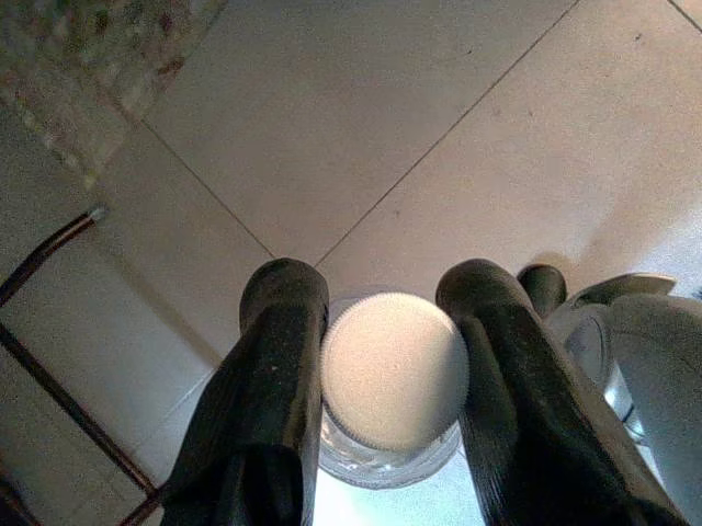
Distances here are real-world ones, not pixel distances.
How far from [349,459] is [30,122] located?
91.7cm

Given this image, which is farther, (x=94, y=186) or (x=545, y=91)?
(x=94, y=186)

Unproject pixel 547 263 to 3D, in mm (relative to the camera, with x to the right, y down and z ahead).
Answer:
(264, 6, 615)

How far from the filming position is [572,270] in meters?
0.61

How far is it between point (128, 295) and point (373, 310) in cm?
80.6

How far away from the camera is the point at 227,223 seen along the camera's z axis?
70.9cm

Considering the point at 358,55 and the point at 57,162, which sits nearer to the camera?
the point at 358,55

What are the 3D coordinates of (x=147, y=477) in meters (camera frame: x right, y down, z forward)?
(-0.405, 0.420, 0.836)

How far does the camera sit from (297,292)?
0.09 meters

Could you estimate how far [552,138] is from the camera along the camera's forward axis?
585 millimetres

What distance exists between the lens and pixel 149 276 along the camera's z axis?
75.8 centimetres

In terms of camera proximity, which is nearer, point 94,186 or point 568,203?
point 568,203

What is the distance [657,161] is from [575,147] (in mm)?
102

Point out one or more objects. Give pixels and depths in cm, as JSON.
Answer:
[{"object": "patterned speckled mat", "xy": [99, 67], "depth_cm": 70.9}, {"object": "thin dark metal chair leg", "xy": [51, 248], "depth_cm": 70.4}, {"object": "round white ribbed lid", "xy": [393, 372], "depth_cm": 7.7}, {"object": "pale tiled floor", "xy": [362, 133], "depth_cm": 63.5}]

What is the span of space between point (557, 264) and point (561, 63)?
0.870ft

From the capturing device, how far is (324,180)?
25.99 inches

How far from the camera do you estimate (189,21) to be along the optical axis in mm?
664

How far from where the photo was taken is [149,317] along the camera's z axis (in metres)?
0.77
